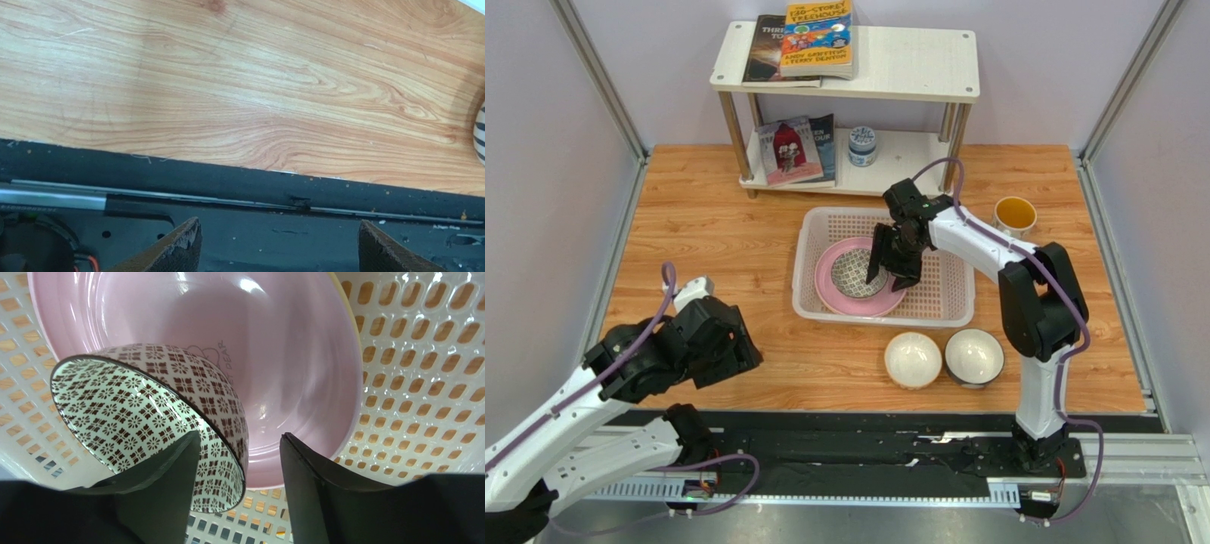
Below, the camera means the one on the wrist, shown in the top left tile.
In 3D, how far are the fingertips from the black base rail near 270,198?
204 millimeters

